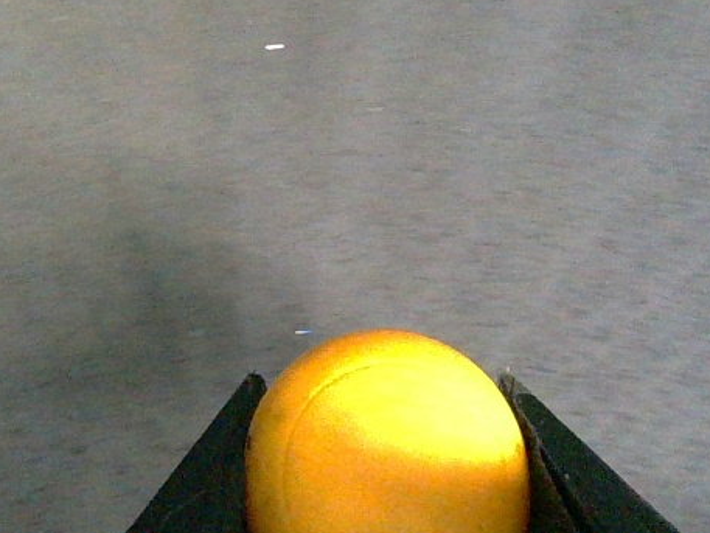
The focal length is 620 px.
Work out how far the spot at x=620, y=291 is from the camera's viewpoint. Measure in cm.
Its depth is about 32.3 cm.
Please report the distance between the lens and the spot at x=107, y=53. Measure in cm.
I'd say 40.7 cm.
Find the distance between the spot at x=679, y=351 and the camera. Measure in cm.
It's about 30.5 cm away.
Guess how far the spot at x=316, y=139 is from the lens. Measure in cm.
Somewhere near 37.2 cm.
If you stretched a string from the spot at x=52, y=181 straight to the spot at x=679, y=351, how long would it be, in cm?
Best guess: 33.9 cm.
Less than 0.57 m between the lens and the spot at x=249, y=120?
Yes.
